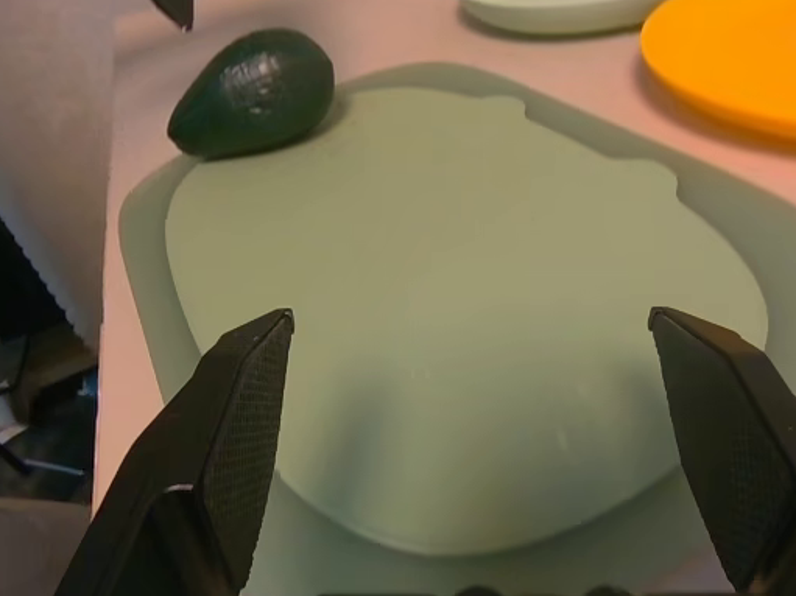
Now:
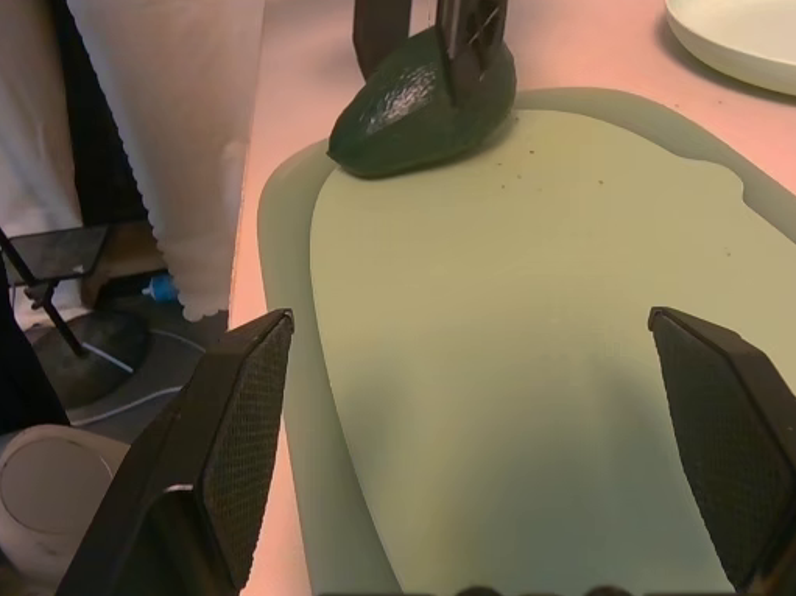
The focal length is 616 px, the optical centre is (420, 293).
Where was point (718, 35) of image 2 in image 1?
[505, 3]
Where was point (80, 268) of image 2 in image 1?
[4, 383]
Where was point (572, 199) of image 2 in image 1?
[387, 150]
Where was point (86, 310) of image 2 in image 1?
[22, 427]
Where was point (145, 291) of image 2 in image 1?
[81, 393]
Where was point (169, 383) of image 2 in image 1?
hidden
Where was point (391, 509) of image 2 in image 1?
hidden
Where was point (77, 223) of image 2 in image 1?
out of view
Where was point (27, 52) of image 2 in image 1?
out of view
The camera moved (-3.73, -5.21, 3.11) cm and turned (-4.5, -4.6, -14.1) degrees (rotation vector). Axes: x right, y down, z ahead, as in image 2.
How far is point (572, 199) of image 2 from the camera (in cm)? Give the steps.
Match in image 1: (387, 150)
Lens distortion: small
With the camera's turn undone = (387, 150) rotated by (4.5, 4.6, 14.1) degrees = (479, 100)
Shift in y = 100 - 199 = -99 px
Pixels from centre = 100 - 293 = -193 px
Depth = (focal length * move down - pixels from centre * move ahead) / shift = (616 * (-5.21) - (-193) * 3.11) / (-99) = (-3209.36 - (-600.23)) / (-99) = -2609.13 / (-99) = 26.4 cm
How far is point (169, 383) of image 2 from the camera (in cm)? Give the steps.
Match in image 1: hidden, so can't triangulate
Depth ~ 113.9 cm
